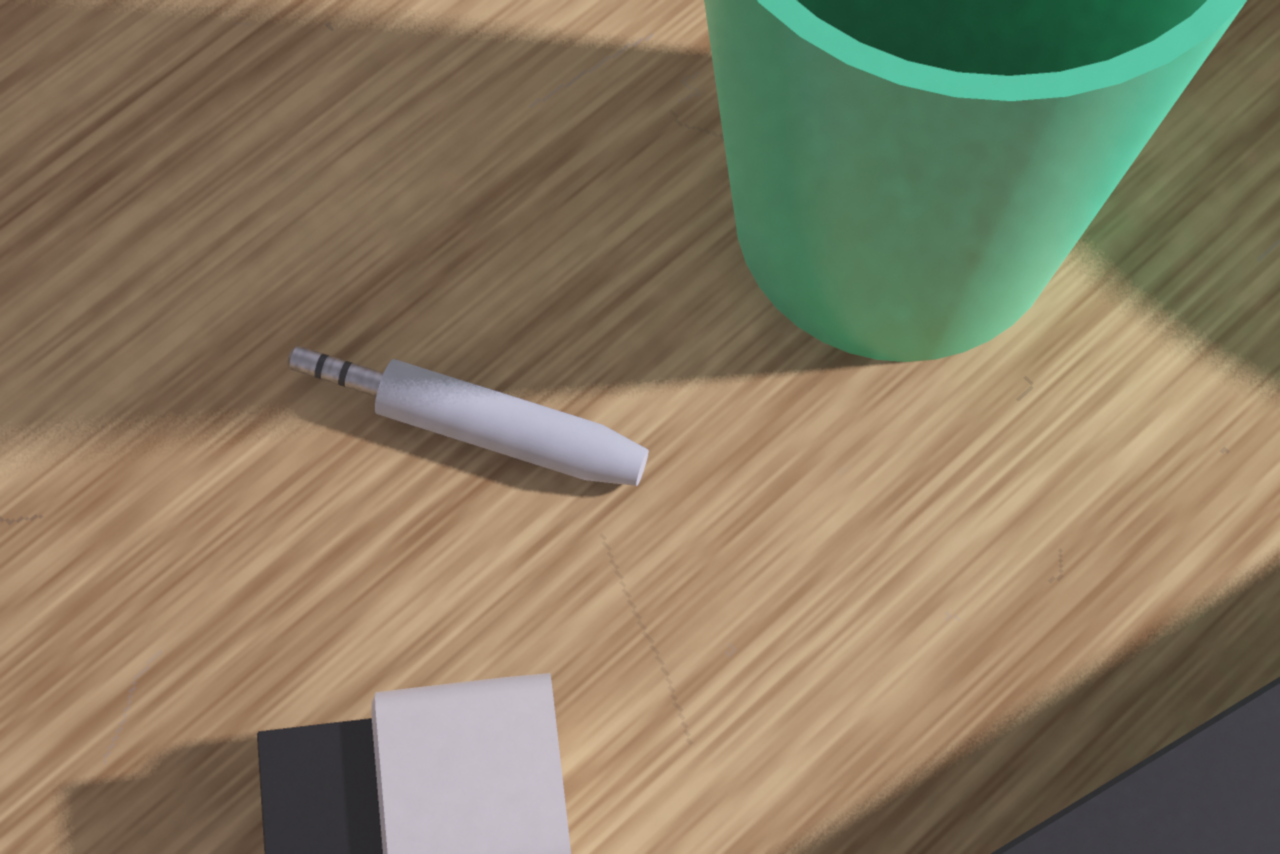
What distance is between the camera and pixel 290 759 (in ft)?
0.962

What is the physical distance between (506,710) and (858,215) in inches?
2.94

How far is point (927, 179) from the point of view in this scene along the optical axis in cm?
26.8

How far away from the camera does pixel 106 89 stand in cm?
34.7

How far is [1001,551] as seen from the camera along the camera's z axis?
321 mm

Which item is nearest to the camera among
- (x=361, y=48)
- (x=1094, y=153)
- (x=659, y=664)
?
(x=1094, y=153)

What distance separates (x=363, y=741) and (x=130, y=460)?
0.059 meters

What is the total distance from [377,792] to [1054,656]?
0.302 feet

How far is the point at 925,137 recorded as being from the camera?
257mm

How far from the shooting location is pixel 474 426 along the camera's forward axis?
320 mm

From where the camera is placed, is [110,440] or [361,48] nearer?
[110,440]

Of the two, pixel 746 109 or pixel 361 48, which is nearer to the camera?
pixel 746 109

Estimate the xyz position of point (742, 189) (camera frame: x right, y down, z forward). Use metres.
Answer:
(0.013, -0.031, 0.310)

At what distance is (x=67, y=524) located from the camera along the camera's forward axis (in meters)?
0.321

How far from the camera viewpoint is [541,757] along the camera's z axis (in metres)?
0.291

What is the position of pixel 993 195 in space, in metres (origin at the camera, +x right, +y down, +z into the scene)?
(0.041, -0.027, 0.272)

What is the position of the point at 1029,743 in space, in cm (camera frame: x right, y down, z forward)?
(5.1, 4.2, 31.1)

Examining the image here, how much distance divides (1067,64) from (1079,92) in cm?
7.8

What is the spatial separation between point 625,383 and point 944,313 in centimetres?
4.7

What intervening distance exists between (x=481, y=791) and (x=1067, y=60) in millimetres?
127

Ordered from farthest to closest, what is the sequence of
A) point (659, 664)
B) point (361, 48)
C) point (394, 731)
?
point (361, 48) → point (659, 664) → point (394, 731)

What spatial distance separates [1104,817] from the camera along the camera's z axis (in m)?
0.279

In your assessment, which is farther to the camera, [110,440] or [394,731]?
[110,440]
